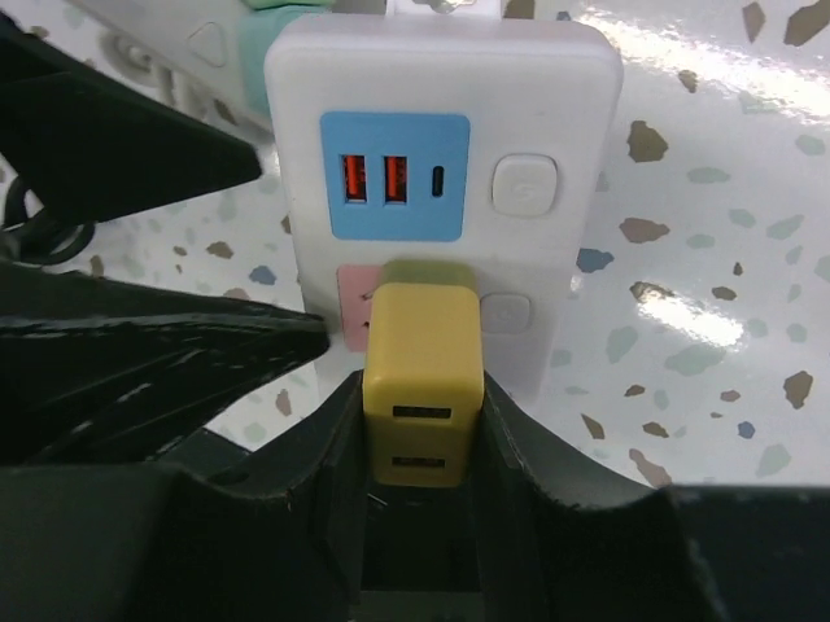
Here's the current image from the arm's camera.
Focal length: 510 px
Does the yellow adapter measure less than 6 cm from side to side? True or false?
True
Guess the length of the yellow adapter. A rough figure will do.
Around 6 cm long.
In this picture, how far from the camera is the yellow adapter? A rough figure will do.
Depth: 11 cm.
